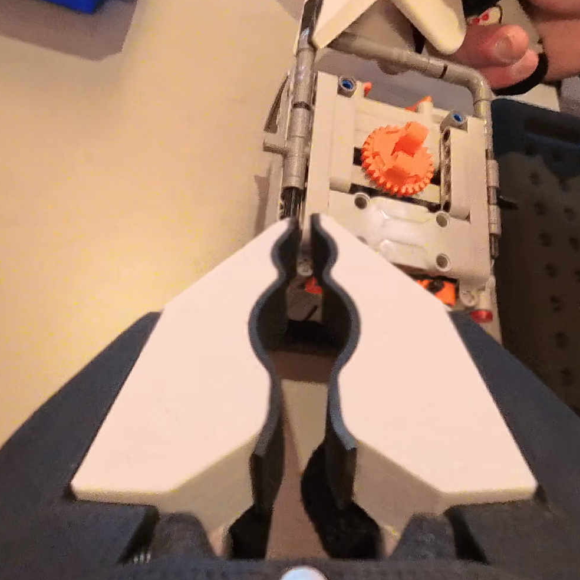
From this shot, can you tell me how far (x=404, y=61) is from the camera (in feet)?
0.620

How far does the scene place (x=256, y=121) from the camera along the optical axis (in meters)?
0.285

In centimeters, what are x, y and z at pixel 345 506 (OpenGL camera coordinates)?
(2.7, -10.2, -23.0)

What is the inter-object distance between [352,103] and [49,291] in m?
0.164

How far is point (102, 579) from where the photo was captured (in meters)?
0.053

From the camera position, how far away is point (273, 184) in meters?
0.201

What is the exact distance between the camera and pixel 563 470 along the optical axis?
0.065m

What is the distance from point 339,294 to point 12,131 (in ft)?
0.745

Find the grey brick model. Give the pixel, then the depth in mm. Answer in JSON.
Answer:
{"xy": [400, 188], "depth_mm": 170}

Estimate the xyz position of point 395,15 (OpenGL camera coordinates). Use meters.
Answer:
(0.051, 0.131, -0.218)

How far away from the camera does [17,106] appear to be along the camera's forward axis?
251mm

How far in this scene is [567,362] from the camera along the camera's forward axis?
0.272 meters

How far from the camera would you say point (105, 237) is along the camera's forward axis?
0.801ft
